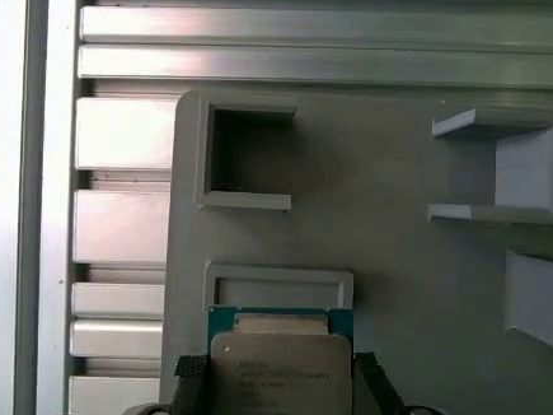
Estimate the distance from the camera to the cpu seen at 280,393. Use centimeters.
Approx. 15.3 cm.
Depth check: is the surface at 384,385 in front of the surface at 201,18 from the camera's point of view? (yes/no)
Yes.
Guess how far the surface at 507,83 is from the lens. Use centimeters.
Approx. 22.1 cm.
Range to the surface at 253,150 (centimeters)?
Approx. 21.0 cm.
